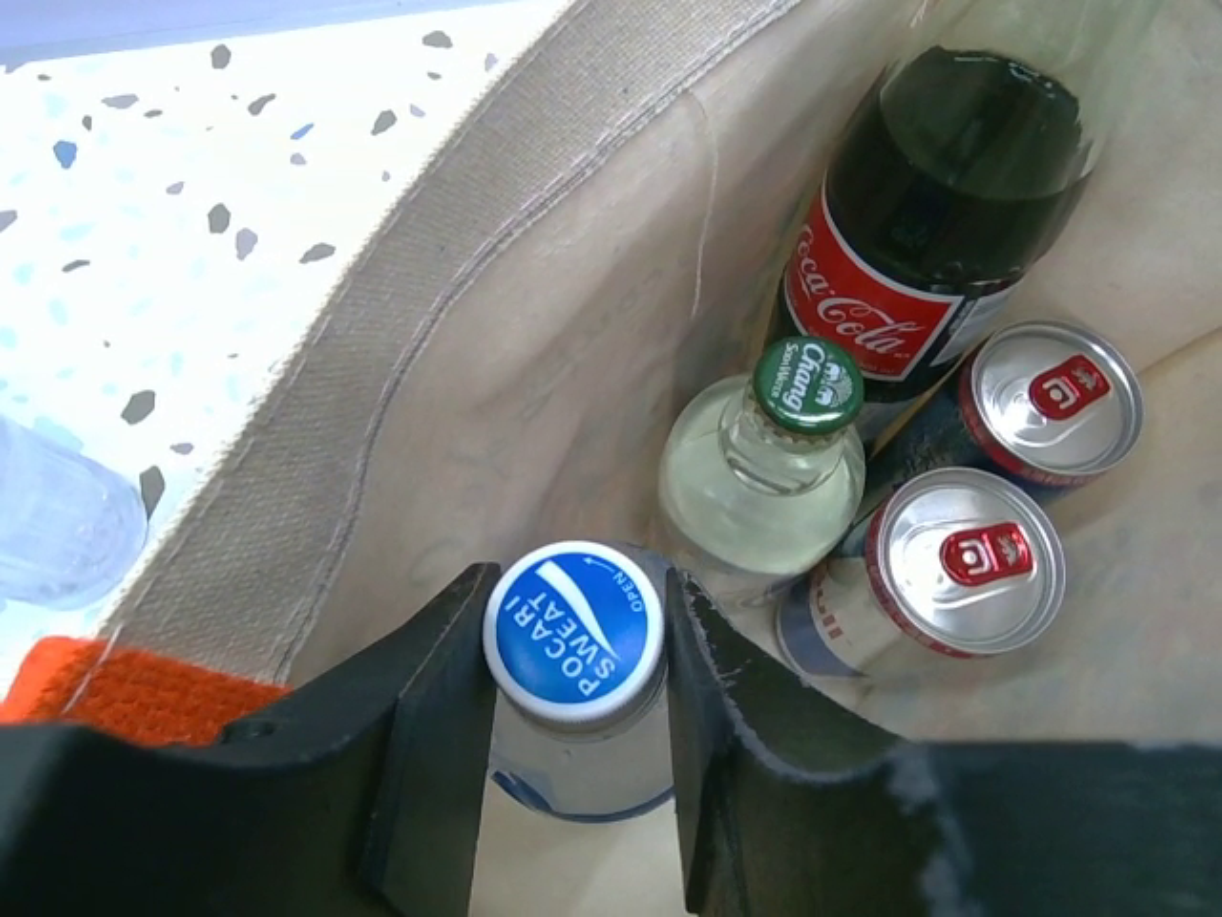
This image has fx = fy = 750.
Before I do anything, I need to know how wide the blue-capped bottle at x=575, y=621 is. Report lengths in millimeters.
Roughly 26 mm.

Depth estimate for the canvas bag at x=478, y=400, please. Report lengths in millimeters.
Roughly 140 mm.

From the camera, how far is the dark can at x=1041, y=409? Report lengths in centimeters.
Roughly 21.7 cm.

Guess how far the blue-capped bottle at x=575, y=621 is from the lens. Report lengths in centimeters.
Roughly 11.7 cm.

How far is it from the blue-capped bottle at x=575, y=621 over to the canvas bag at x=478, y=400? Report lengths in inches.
Roughly 1.9 in.

